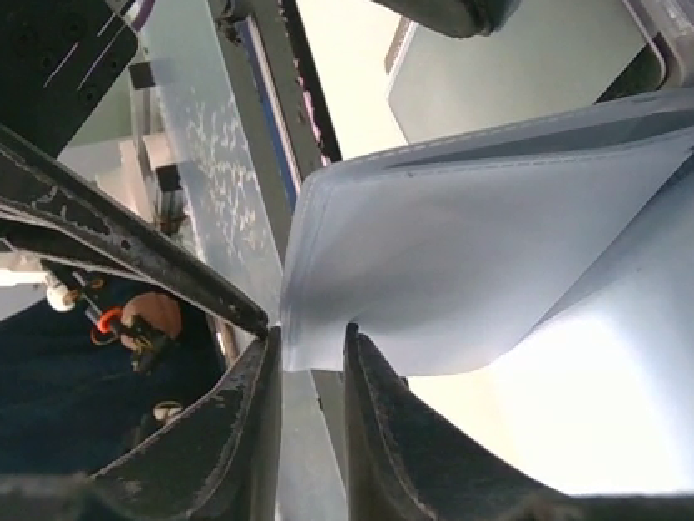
Along the viewing direction, how far away is the spot at pixel (178, 490)? Measure in centimeters. No need to be exact.
7 cm.
Along the viewing direction, how far away is the spot at pixel (197, 433)? Measure in centimeters. No need to be exact.
9 cm.
Along the viewing direction, how far away is the spot at pixel (560, 20)? Measure in centimeters. No need to be exact.
12 cm.
Along the viewing direction, how far away is the spot at pixel (448, 150)? Measure in centimeters. No need to be exact.
10 cm.
